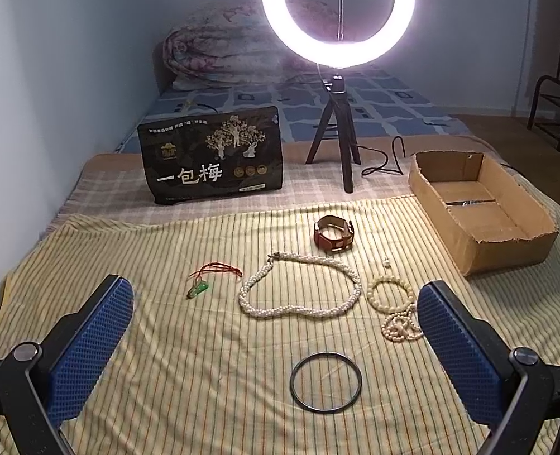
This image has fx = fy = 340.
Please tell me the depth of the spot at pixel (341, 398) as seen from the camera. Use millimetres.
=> The camera is 309 millimetres from the spot at pixel (341, 398).
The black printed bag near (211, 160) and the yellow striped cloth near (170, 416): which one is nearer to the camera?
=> The yellow striped cloth is nearer.
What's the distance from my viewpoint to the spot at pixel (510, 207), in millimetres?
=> 509 millimetres or so.
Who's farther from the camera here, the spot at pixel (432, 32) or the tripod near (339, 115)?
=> The spot at pixel (432, 32) is farther.
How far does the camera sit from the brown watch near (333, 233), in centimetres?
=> 51 centimetres or so.
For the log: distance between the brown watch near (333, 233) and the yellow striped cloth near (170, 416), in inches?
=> Close to 13 inches.
